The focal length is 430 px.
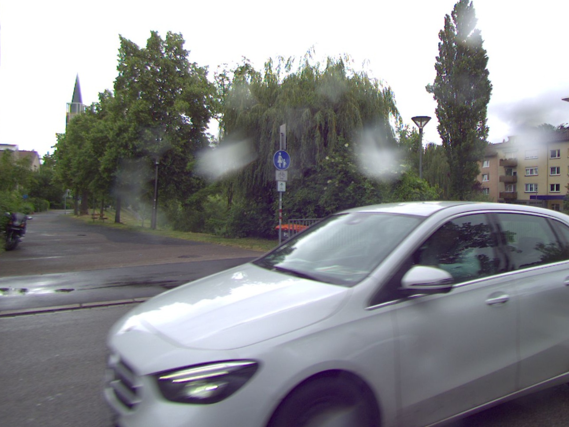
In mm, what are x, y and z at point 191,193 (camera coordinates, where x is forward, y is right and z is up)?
(27477, -5839, 1228)

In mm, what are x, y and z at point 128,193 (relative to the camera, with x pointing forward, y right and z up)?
(43424, -15267, 1979)

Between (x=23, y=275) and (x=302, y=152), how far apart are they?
391 inches

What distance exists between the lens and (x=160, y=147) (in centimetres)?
2916

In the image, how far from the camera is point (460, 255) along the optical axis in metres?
3.00

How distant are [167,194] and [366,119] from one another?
18100mm

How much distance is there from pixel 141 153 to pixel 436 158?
4714cm

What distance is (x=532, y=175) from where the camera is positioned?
73.4m

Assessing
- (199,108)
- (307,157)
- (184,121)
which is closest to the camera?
(307,157)

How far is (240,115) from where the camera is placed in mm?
18423

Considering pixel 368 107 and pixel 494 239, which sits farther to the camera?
pixel 368 107

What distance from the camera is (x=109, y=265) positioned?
34.7 feet

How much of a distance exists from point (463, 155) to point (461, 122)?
5.17 metres

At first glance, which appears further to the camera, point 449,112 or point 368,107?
point 449,112

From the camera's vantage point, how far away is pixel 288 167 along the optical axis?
16.6 meters

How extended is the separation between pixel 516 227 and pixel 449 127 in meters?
70.2

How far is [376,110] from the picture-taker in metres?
17.1

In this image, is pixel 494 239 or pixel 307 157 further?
pixel 307 157

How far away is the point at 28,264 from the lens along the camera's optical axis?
10.9 metres

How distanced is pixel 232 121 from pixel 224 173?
8.00 feet

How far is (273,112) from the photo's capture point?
17599mm

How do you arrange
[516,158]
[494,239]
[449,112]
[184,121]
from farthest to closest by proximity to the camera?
[516,158] > [449,112] > [184,121] > [494,239]

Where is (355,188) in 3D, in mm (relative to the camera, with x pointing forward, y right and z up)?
(14832, 2455, 830)
